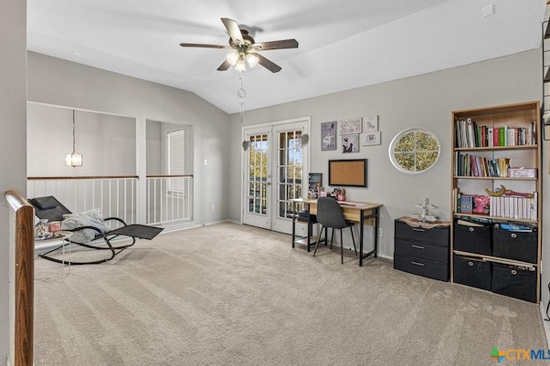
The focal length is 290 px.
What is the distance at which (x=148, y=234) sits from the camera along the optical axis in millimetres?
4019

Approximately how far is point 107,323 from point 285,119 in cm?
416

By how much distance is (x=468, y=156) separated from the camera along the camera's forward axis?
10.5 ft

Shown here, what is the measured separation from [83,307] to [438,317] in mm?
3086

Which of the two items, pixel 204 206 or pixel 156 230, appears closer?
pixel 156 230

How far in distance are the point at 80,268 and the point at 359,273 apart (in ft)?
11.0

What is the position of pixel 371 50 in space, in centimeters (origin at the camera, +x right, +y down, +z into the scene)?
(120, -165, 356)

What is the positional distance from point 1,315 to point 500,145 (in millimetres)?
4143

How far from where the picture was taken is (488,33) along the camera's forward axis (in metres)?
2.90

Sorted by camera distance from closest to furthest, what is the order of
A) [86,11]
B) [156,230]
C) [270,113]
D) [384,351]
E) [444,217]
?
[384,351] → [86,11] → [444,217] → [156,230] → [270,113]

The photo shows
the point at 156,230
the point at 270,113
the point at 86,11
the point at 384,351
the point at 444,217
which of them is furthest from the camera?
the point at 270,113

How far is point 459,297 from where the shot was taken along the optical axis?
2.83 m

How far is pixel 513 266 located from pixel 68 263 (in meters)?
5.07

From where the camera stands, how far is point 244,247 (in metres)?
4.50

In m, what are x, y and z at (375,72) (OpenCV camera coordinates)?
(1.38, -1.51, 3.91)

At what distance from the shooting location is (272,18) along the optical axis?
119 inches

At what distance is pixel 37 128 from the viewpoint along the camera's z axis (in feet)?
17.8

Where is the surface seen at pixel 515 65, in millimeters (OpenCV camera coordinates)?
(2558, -1253, 3042)

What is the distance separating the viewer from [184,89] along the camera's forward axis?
572 centimetres

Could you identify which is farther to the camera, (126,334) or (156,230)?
(156,230)

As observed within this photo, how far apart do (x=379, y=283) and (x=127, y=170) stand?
5.89 meters

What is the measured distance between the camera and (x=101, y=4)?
2.79m

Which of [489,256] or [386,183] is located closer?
[489,256]
